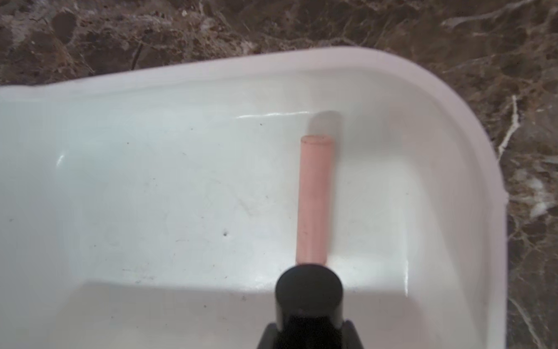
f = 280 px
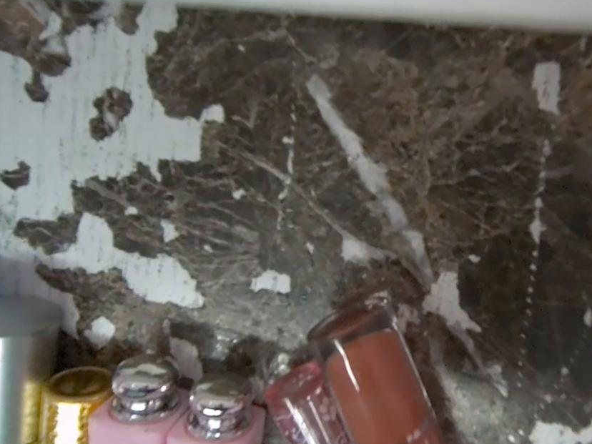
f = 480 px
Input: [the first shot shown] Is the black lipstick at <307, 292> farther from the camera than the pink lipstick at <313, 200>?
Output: nope
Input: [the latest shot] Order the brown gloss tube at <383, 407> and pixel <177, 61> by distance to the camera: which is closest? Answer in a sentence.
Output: That's the brown gloss tube at <383, 407>.
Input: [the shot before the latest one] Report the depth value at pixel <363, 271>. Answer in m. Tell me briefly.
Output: About 0.159 meters from the camera.
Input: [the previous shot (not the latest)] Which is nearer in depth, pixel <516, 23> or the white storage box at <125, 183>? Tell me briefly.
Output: pixel <516, 23>
